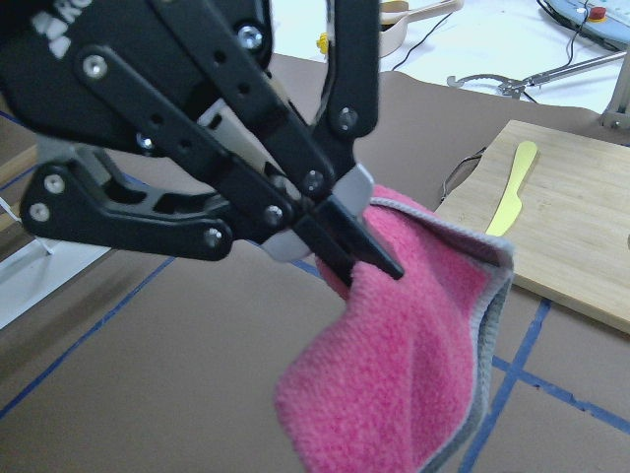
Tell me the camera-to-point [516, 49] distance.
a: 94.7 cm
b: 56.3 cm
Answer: a: 94.7 cm
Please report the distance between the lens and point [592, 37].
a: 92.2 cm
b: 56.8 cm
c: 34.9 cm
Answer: a: 92.2 cm
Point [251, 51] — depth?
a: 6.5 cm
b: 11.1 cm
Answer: b: 11.1 cm
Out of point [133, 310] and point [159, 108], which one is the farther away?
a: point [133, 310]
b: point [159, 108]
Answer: a: point [133, 310]
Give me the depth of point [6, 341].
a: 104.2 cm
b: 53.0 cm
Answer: b: 53.0 cm
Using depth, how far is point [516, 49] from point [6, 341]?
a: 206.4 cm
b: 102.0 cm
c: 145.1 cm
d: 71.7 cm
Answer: b: 102.0 cm
